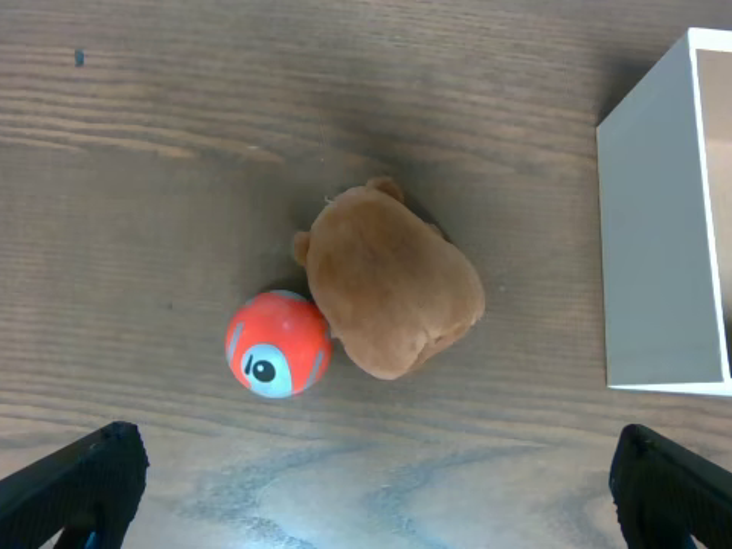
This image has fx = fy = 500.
> Is the surface at 275,95 or the surface at 250,366 the nearer one?
The surface at 250,366.
> For this image, is the surface at 110,345 less than 600 mm away from the camera?
Yes.
> Please report the distance between the lens and the surface at 246,360.
256 mm.
> What's the distance from my viewpoint to the surface at 726,304?
329 mm.
